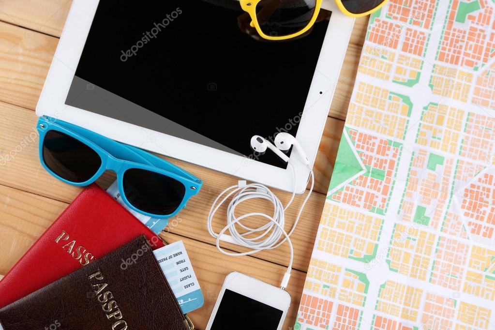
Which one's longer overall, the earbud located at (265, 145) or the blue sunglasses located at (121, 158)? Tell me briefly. Looks like the blue sunglasses.
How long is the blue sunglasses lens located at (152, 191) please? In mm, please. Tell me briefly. Maybe 56 mm.
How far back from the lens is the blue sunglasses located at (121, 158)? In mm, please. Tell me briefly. That's 485 mm.
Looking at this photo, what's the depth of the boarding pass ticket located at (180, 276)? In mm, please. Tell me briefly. It's about 478 mm away.
